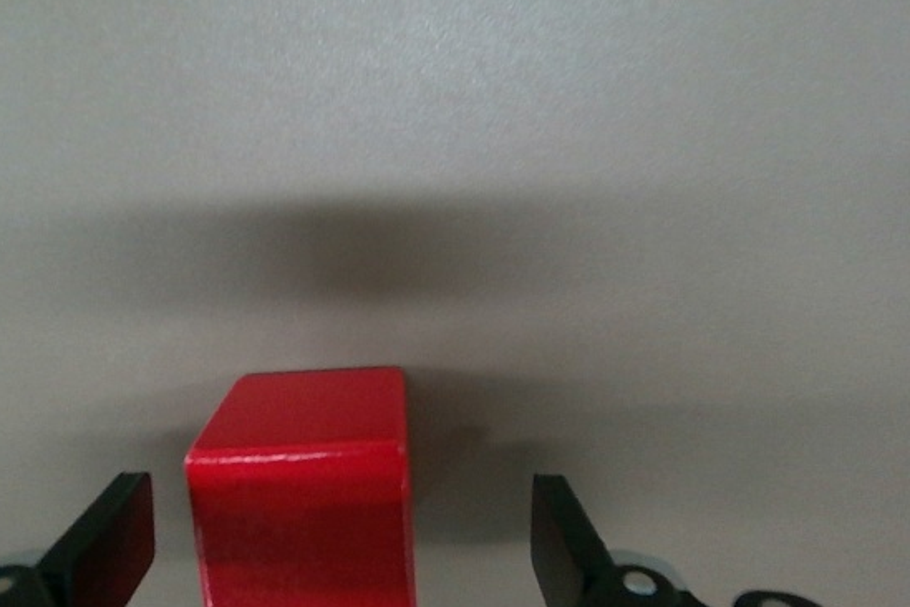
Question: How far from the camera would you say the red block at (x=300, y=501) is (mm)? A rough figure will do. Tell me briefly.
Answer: Around 127 mm.

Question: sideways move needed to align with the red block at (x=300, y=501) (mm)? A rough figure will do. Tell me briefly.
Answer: Approximately 6 mm to the left.

